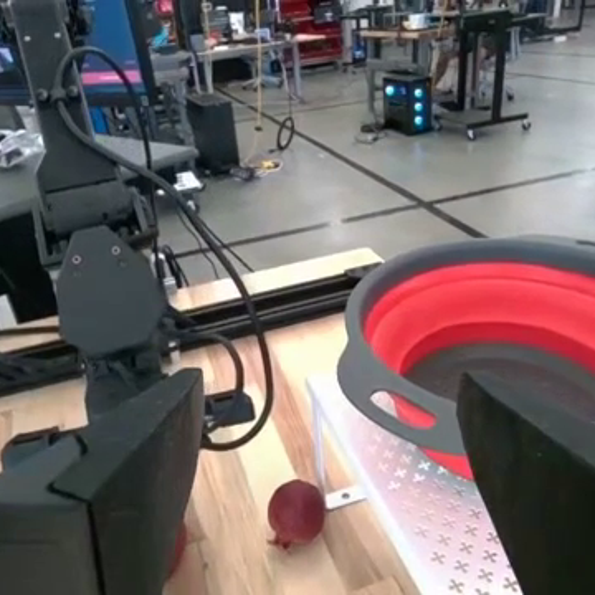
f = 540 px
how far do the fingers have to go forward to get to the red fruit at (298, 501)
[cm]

24.6

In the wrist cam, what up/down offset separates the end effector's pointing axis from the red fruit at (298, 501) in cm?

down: 24.6

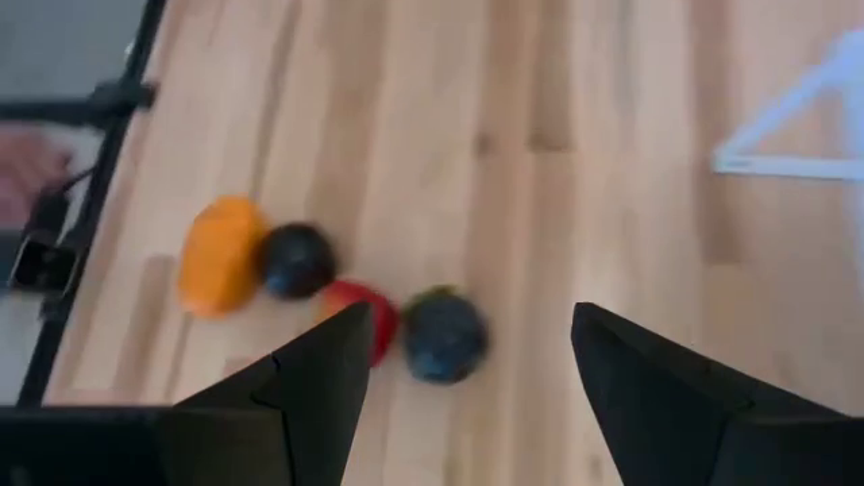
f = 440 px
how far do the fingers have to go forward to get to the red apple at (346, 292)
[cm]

17.0

